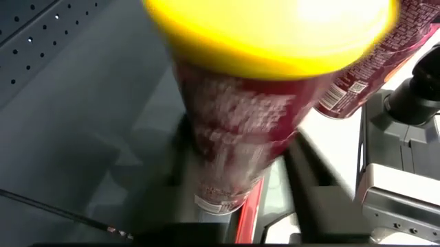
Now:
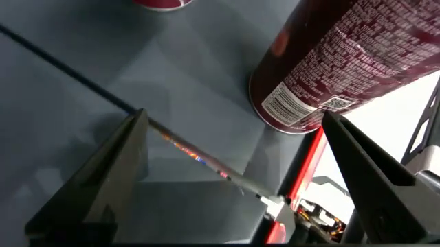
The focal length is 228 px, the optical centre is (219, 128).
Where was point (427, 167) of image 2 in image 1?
[373, 184]
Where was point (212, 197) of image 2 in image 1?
out of view
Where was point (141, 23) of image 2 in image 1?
[102, 156]
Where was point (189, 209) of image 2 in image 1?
out of view
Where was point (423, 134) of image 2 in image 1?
[362, 156]
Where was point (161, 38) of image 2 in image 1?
[118, 163]
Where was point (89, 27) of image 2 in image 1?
[64, 170]
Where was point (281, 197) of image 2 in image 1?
out of view
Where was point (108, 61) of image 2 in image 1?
[81, 192]
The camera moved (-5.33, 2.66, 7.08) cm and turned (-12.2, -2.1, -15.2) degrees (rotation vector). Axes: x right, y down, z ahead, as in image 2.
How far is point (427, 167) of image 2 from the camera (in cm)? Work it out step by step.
Match in image 1: (373, 184)
Lens distortion: small
Without the rotation = (373, 184) rotated by (12.2, 2.1, 15.2) degrees = (364, 174)
Parallax in x = 364 - 427 = -63 px
Pixels from centre = 364 - 219 = 145 px
Depth = (focal length * move right - pixels from centre * move ahead) / parallax = (228 * (-5.33) - 145 * 7.08) / (-63) = (-1215.24 - 1026.6) / (-63) = -2241.84 / (-63) = 35.6 cm
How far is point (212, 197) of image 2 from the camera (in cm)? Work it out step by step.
Match in image 1: out of view, so can't triangulate
Depth ~ 14.6 cm
